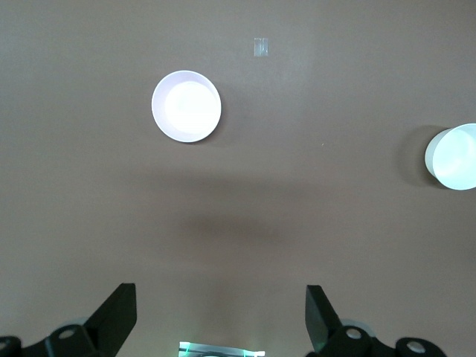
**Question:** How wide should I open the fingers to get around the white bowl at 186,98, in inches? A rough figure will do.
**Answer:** 5in

